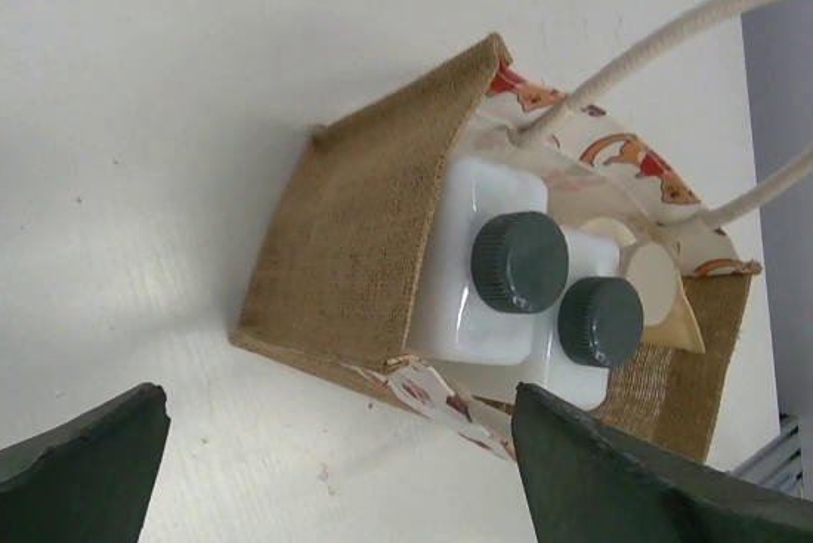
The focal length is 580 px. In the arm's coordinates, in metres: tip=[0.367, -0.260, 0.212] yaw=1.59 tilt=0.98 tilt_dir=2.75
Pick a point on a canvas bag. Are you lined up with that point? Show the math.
Canvas bag: pixel (331, 289)
Where the gripper would land, going straight down: (167, 353)
Gap right in the picture: about 0.051 m
Gap up in the picture: about 0.032 m
Picture right, in the arm's axes = (cos(yaw), sin(yaw)) = (cos(1.59), sin(1.59)) = (-0.019, 1.000)
Picture up, in the arm's axes = (-sin(yaw), cos(yaw)) = (-1.000, -0.019)
Move = gap right * picture right + gap up * picture up = 0.051 * (-0.019, 1.000) + 0.032 * (-1.000, -0.019) = (-0.033, 0.050) m
Goal = tip + move = (0.367, -0.260) + (-0.033, 0.050) = (0.334, -0.210) m
Distance to move = sqrt((-0.033)^2 + 0.050^2) = 0.060 m
Lined up (within 0.02 m)? 0.060 >= 0.02, so no
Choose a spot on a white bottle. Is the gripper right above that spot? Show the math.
White bottle: pixel (495, 252)
Where the gripper would land, going straight down: (167, 353)
Gap right in the picture: about 0.066 m
Gap up in the picture: about 0.042 m
Picture right, in the arm's axes = (cos(yaw), sin(yaw)) = (cos(1.59), sin(1.59)) = (-0.019, 1.000)
Picture up, in the arm's axes = (-sin(yaw), cos(yaw)) = (-1.000, -0.019)
Move = gap right * picture right + gap up * picture up = 0.066 * (-0.019, 1.000) + 0.042 * (-1.000, -0.019) = (-0.043, 0.065) m
Goal = tip + move = (0.367, -0.260) + (-0.043, 0.065) = (0.324, -0.195) m
Distance to move = sqrt((-0.043)^2 + 0.065^2) = 0.078 m
Lined up (within 0.02 m)? 0.078 >= 0.02, so no
